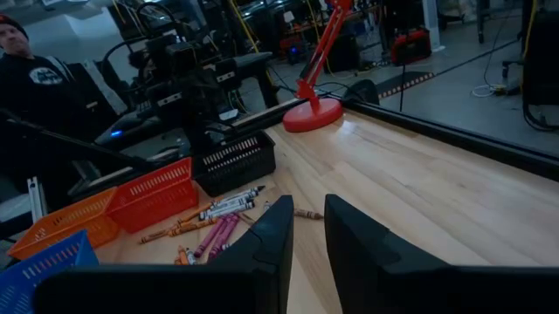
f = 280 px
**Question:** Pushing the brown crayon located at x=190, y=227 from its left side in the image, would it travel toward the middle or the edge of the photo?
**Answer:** The middle.

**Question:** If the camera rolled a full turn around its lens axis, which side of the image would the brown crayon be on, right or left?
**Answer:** Left.

